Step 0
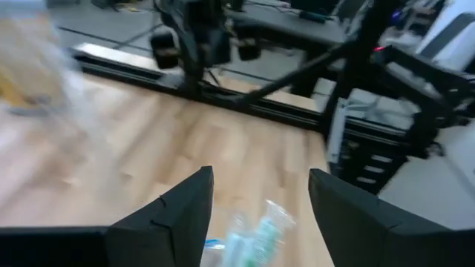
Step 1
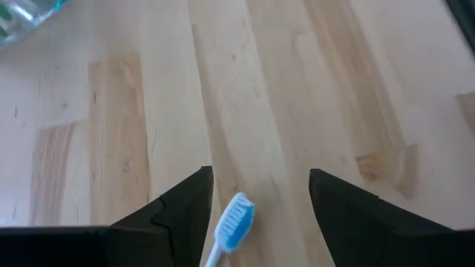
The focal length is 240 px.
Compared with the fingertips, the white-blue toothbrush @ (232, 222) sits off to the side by 0.6 inches to the left.
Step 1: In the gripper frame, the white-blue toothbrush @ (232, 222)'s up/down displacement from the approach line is 1.5 inches down.
